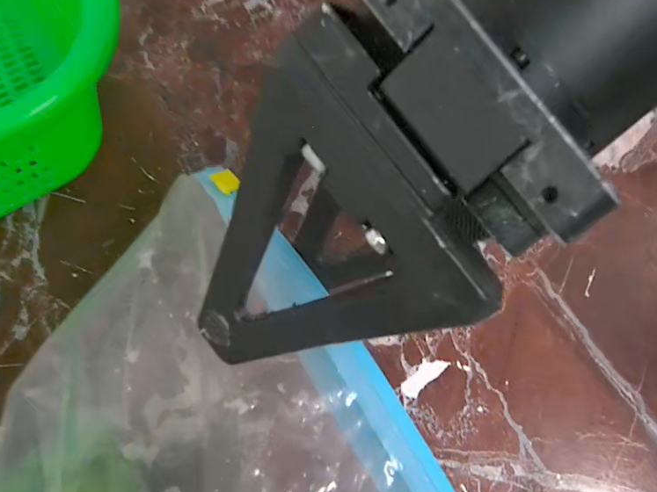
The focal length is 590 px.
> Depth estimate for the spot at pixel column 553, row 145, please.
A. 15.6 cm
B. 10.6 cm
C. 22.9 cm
B. 10.6 cm
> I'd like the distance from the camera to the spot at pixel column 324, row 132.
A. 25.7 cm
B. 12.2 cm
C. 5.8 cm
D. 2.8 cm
B. 12.2 cm
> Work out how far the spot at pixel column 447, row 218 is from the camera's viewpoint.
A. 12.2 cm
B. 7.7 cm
A. 12.2 cm
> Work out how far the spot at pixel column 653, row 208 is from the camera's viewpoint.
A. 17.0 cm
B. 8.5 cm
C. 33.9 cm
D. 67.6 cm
C. 33.9 cm
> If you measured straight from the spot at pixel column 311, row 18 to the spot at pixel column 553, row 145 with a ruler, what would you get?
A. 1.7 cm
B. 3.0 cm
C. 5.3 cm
C. 5.3 cm
